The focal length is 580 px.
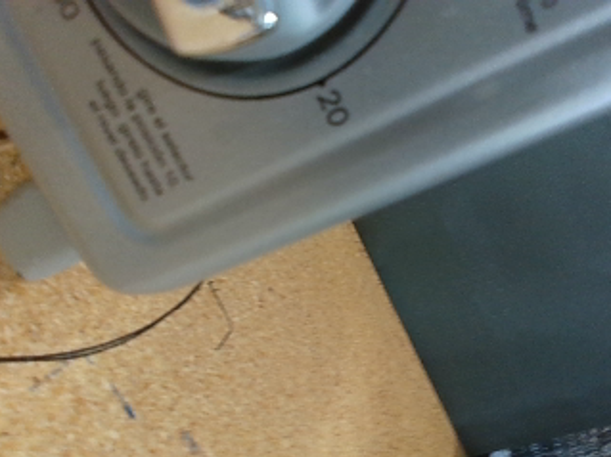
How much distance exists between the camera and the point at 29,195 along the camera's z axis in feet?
0.329

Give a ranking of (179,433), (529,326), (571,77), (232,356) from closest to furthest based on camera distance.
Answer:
(571,77) < (179,433) < (232,356) < (529,326)

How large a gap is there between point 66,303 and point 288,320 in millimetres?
142

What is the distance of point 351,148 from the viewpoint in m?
0.071

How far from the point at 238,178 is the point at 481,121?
0.100ft

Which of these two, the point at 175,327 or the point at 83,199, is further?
the point at 175,327

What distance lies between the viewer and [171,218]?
0.079 m

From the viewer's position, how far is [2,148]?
169 millimetres

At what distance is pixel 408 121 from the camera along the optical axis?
6.9cm

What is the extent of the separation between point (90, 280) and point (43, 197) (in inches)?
3.77

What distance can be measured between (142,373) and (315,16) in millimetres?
159

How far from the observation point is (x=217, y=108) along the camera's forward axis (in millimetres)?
73

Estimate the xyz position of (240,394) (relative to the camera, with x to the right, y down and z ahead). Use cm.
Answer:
(-2.6, 6.7, 23.9)

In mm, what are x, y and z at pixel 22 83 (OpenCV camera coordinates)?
(-37, -19, 78)

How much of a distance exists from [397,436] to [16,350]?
0.279 metres

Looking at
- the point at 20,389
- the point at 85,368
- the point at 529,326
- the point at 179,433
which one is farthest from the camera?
the point at 529,326

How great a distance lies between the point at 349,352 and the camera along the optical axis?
0.359 m

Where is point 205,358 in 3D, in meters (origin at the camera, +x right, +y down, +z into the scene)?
(-0.038, 0.050, 0.227)

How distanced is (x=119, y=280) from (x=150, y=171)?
0.017m

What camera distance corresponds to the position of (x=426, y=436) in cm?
43.1

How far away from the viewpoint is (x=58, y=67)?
76mm

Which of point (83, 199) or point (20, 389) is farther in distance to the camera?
point (20, 389)

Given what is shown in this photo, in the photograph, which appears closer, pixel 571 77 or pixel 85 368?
pixel 571 77
